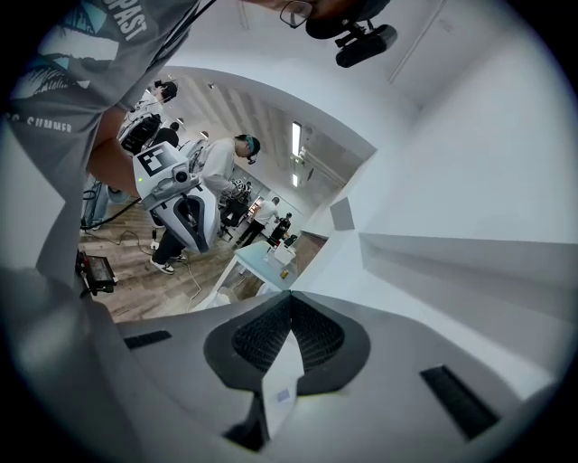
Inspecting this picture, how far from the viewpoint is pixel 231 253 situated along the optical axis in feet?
8.833

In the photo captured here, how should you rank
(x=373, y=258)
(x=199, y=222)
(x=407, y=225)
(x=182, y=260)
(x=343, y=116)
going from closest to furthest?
(x=199, y=222)
(x=407, y=225)
(x=373, y=258)
(x=343, y=116)
(x=182, y=260)

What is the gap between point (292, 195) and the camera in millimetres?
5251

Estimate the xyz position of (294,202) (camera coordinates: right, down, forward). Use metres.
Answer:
(0.140, -1.039, 5.258)

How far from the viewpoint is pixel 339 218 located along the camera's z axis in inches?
37.95

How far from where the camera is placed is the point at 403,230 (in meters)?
0.408

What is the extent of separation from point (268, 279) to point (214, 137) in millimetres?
6956

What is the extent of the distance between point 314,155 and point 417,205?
268.2 cm

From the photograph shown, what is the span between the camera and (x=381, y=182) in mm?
746

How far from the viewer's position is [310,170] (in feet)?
11.133

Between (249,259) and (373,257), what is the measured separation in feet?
3.516

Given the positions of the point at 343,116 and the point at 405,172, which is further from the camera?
the point at 343,116

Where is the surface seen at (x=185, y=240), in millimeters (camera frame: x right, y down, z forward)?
(-136, 15, 151)

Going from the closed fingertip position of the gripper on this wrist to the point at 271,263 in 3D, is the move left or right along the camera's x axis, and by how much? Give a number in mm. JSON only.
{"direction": "left", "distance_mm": 230}

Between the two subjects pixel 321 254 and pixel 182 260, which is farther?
pixel 182 260

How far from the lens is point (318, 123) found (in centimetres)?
97.3

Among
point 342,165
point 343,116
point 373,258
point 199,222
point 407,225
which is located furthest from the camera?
point 342,165

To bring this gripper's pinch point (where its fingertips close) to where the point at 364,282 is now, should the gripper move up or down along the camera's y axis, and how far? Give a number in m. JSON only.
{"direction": "down", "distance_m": 0.230}

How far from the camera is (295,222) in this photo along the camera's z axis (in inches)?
201.91

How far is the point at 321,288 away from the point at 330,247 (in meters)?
0.310

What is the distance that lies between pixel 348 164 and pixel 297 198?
2.841m

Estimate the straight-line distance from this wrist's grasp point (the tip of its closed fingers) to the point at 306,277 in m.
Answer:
0.891

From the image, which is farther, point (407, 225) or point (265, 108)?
point (265, 108)

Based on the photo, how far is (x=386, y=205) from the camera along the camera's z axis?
0.636 meters

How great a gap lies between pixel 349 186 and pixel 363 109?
2.272 ft

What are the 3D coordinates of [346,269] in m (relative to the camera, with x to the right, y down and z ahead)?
(0.315, 0.230, 0.737)

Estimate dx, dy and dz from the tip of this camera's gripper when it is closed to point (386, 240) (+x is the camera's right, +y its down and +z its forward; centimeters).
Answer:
(43.6, 0.2, 44.1)
